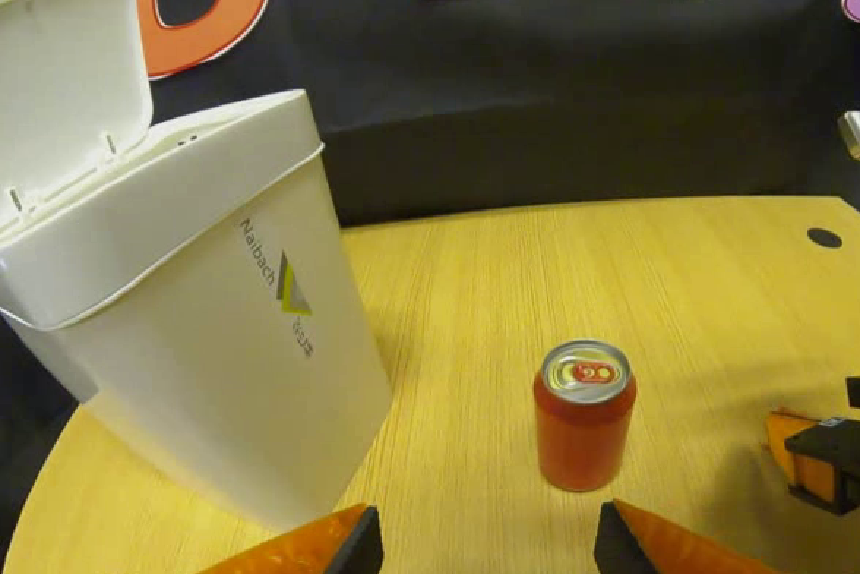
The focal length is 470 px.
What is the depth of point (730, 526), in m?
0.268
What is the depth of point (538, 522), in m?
0.295
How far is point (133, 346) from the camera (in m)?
0.153
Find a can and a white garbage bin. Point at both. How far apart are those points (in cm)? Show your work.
Can: pixel (584, 381), depth ≈ 25.4 cm
White garbage bin: pixel (155, 256), depth ≈ 14.9 cm
Offset in the image plane ≈ 19.7 cm
Depth offset = 25.4 − 14.9 = 10.5 cm
Total distance = √(offset in the image plane² + depth offset²) = √(19.7² + 10.5²) = 22.3 cm
